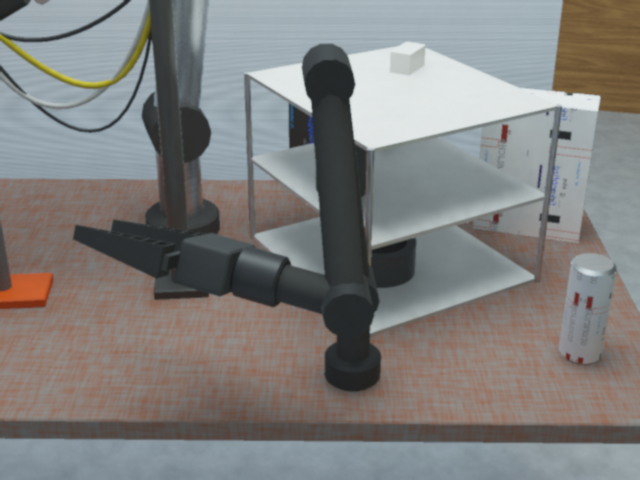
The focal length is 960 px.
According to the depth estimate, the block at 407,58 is 1.34m from the camera.
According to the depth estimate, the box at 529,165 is 1.44m from the camera.
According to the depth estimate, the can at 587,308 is 1.15m from the camera.
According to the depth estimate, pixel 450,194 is 1.31m from the camera.
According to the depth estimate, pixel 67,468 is 2.15m from the camera.
